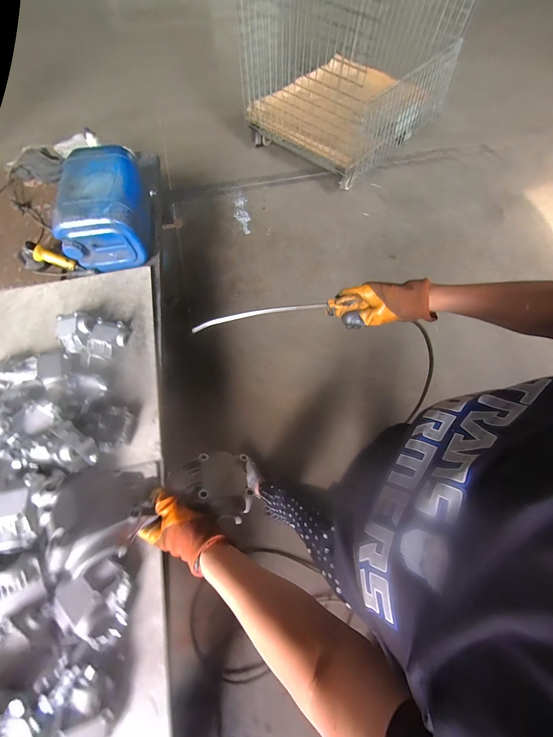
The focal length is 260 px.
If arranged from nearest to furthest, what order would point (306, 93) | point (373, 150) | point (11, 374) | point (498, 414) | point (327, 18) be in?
1. point (498, 414)
2. point (11, 374)
3. point (327, 18)
4. point (306, 93)
5. point (373, 150)

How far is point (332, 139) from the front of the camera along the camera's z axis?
169.7 cm

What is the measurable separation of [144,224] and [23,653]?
4.317ft

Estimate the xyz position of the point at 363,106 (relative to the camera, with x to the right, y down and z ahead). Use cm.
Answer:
(49.2, -148.2, 146.0)

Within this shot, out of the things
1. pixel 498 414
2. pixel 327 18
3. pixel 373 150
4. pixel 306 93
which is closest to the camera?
pixel 498 414

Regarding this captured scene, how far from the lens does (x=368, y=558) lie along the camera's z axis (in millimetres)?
211

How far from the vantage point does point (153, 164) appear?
1455 millimetres

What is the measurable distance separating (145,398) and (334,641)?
2.672 feet

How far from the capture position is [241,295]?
165.9cm

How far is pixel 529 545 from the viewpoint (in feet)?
0.438

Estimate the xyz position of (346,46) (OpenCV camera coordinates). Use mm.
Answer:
(426, -1955, 1568)

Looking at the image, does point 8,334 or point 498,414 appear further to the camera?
point 8,334

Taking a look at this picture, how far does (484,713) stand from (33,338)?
4.425ft

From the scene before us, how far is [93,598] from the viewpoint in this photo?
61.4 centimetres

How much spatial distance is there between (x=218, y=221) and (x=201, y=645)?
2.340 meters

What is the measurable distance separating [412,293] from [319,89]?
1905 millimetres

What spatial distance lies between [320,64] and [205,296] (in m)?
1.488

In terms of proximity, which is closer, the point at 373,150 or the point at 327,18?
the point at 327,18

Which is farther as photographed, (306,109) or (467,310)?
(306,109)

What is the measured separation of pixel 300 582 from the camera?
1.008 metres

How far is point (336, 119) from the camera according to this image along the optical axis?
1.578 m

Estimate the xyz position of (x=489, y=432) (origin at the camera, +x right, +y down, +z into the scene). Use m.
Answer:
(0.171, 0.051, 0.207)

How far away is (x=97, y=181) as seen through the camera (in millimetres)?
1015
